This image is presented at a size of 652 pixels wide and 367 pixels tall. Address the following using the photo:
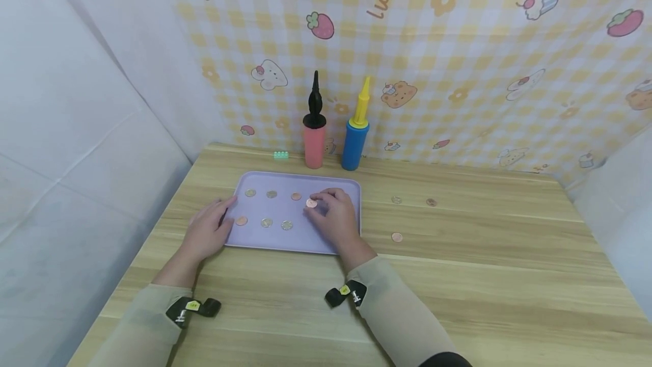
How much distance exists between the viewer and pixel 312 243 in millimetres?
514

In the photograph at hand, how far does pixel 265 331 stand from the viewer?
0.405 m

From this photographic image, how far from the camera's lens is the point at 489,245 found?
0.529 metres

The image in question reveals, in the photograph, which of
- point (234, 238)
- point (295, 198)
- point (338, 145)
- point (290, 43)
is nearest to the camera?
point (290, 43)

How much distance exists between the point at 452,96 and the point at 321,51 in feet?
0.888

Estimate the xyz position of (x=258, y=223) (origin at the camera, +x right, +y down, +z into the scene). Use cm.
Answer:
(-16.0, 10.0, 53.1)

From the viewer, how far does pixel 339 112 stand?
1.791 ft

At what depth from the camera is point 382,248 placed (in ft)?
1.669

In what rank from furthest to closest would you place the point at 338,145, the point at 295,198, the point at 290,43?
the point at 338,145
the point at 295,198
the point at 290,43

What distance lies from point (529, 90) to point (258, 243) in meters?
0.662

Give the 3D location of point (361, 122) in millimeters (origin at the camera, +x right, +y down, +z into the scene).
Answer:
(71, -148, 521)

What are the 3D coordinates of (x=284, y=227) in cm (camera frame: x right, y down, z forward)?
(-10.1, 10.9, 52.9)

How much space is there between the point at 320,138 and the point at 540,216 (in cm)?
59.1

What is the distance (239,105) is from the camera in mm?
560

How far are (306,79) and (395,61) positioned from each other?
6.92 inches

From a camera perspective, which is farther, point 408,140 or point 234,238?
point 408,140

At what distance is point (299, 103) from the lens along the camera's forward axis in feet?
1.752

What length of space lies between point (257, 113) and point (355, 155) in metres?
0.266

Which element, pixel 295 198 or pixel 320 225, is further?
pixel 295 198

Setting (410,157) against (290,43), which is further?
(410,157)

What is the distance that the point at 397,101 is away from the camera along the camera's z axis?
48.2 centimetres

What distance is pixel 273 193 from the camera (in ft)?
1.916

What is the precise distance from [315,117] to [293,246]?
311 millimetres
